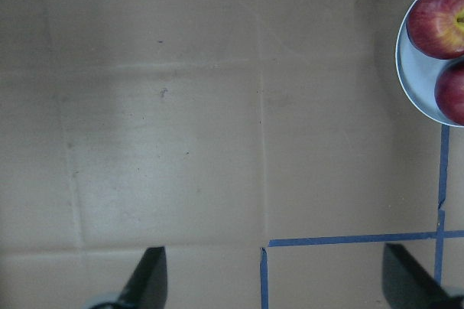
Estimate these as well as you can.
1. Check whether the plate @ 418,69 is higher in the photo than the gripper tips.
yes
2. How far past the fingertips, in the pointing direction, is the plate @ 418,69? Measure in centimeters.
28.7 centimeters
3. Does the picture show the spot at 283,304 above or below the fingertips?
below
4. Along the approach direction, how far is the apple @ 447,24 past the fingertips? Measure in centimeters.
21.6 centimeters
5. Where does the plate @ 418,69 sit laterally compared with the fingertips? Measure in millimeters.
right 196 millimeters
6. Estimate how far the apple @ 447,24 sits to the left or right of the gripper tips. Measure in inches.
right 7.5 inches
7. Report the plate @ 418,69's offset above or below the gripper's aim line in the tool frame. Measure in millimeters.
up 98 millimeters
